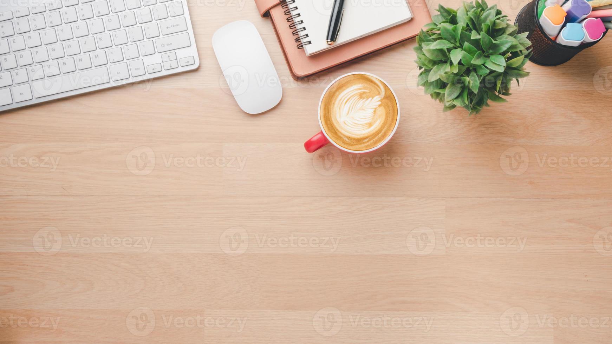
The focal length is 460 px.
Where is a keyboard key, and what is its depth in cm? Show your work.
Location: (69, 82)
Opposite edges: (32, 90), (108, 74)
Size in pixels = sqrt((108 - 32)^2 + (90 - 74)^2) = 78 px
Real size: about 9.0 cm
Distance from the camera = focal length * real size / size in pixels = 460 * 9.0 / 78 = 53.1 cm
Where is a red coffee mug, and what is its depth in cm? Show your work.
Location: (326, 139)
Opposite edges: (304, 147), (395, 92)
Size in pixels = sqrt((395 - 304)^2 + (147 - 92)^2) = 106 px
Real size: about 11.6 cm
Distance from the camera = focal length * real size / size in pixels = 460 * 11.6 / 106 = 50.3 cm
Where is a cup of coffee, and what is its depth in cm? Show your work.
Location: (355, 113)
Opposite edges: (305, 148), (392, 90)
Size in pixels = sqrt((392 - 305)^2 + (148 - 90)^2) = 105 px
Real size: about 11.5 cm
Distance from the camera = focal length * real size / size in pixels = 460 * 11.5 / 105 = 50.4 cm
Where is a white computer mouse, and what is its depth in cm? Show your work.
Location: (246, 66)
Opposite edges: (228, 24), (266, 110)
Size in pixels = sqrt((266 - 228)^2 + (110 - 24)^2) = 94 px
Real size: about 11.0 cm
Distance from the camera = focal length * real size / size in pixels = 460 * 11.0 / 94 = 53.8 cm
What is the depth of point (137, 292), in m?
0.537
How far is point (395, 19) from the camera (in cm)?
52.7
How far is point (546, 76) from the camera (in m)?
0.540
